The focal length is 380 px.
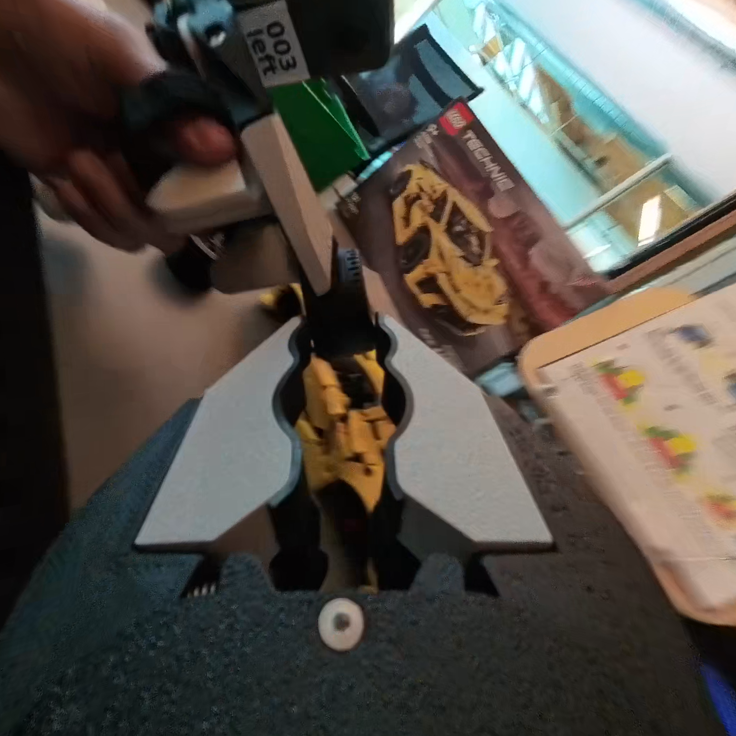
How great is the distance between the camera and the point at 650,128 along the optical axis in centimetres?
337.2

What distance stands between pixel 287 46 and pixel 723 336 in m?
0.566

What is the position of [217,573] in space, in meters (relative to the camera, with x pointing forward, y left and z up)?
(0.064, 0.026, -0.034)

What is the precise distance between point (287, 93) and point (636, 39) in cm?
463.2

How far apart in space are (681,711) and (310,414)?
241 mm

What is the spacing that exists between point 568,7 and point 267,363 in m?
5.442

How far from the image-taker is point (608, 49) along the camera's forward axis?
11.733 ft

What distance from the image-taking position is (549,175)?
4.240 meters

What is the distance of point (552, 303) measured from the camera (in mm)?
547

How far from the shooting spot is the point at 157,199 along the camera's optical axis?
13.6 cm

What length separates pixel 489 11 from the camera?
4.571 metres

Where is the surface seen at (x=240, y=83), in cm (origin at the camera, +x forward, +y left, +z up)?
(13.2, 4.6, 10.1)

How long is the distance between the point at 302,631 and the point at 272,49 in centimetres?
25.3

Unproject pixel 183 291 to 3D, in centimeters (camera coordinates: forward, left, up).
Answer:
(26.3, 13.2, 5.4)

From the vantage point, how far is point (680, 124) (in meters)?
3.265

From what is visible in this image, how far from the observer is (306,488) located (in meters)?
0.255

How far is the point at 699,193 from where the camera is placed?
10.959ft

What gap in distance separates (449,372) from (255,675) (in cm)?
7.7
